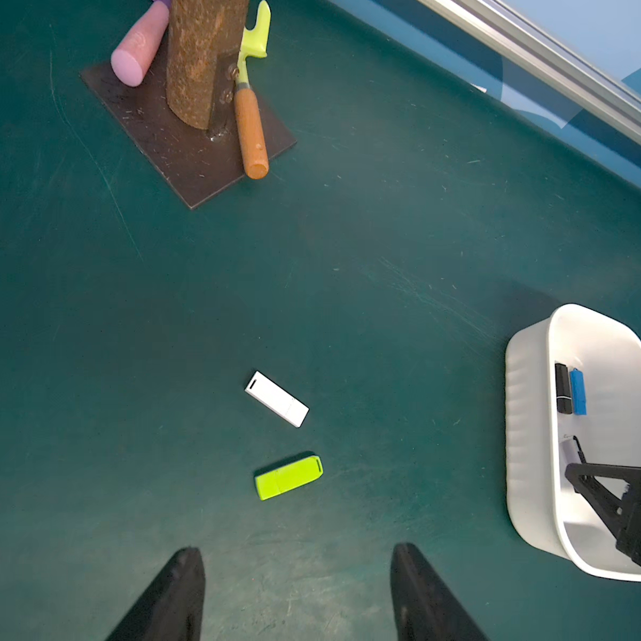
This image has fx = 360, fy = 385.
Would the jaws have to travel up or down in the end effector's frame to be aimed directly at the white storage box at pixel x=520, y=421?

down

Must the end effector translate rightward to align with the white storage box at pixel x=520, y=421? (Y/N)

Y

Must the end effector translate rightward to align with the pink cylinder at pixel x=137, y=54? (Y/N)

N

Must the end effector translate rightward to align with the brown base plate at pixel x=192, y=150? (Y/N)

N

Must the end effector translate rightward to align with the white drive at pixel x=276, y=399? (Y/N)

N

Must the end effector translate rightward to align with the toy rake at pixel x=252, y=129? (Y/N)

N

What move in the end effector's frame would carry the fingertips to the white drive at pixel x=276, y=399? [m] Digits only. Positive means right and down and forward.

(-0.021, 0.095, 0.183)

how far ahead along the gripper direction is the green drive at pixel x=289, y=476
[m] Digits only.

0.151

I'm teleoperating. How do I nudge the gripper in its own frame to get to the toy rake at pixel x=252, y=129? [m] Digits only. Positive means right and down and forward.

(-0.044, -0.096, 0.301)

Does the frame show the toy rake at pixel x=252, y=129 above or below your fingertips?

above

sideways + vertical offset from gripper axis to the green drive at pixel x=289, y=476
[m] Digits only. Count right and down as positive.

(-0.009, 0.143)

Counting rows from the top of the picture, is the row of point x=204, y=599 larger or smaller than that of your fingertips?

larger

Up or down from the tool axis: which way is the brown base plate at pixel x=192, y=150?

up

